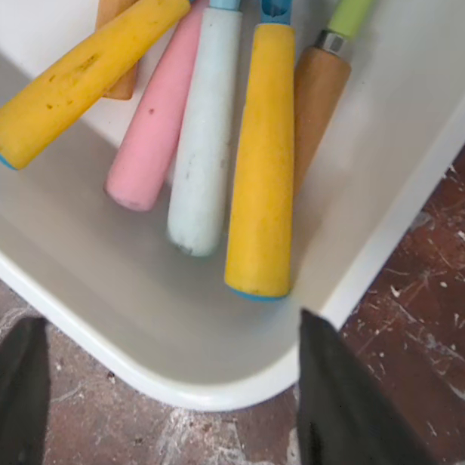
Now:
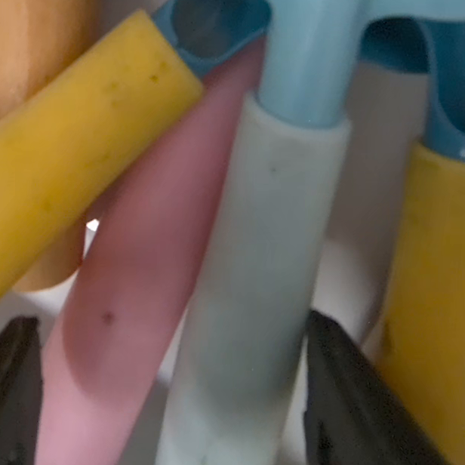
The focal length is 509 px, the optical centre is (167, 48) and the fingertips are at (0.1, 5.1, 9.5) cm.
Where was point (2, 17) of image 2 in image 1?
out of view
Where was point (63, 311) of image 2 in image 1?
[134, 113]
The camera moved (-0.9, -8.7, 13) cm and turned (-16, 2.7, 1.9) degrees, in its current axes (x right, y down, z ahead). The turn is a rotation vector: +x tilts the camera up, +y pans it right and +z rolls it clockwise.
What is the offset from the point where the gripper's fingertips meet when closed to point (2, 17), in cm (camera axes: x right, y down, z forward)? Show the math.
In image 1: out of view, so can't triangulate
Depth by eye ≈ 9.3 cm
Right of the camera = (x − centre x) × depth / focal length = (2 − 167) × 9.3 / 509 = -3.0 cm
Down from the camera = (y − centre y) × depth / focal length = (17 − 48) × 9.3 / 509 = -0.6 cm
From the fingertips = (right, down, depth) − fingertips = (-3.0, -0.6, 9.3) − (0.1, 5.1, 9.5) = (-3.1, -5.7, -0.2) cm
If I closed now, would that point be between the fingertips? no
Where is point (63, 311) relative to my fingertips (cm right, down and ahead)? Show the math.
In image 1: (134, 113)
Lens distortion: small
Corrected for the turn = (134, 113) rotated by (16, -2.7, -1.9) degrees = (109, -29)
Disparity in y = -29 − 311 = -340 px
Pixels from centre = -29 − 48 = -77 px
Depth = (focal length × move down − pixels from centre × move ahead) / disparity = (509 × (-8.7) − (-77) × 13) / (-340) = (-4428.3 − (-1001)) / (-340) = -3427.3 / (-340) = 10.1 cm
Right of the camera ≈ -2.1 cm
Down from the camera ≈ 4.9 cm
From the fingertips = (right, down, depth) − fingertips = (-2.1, 4.9, 10.1) − (0.1, 5.1, 9.5) = (-2.2, -0.2, 0.6) cm
If I closed now, would that point be between the fingertips? maybe
